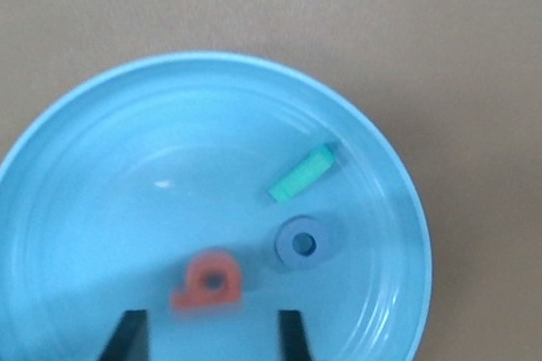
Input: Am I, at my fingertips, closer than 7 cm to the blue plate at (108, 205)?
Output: no
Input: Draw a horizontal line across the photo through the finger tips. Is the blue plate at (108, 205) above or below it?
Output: above
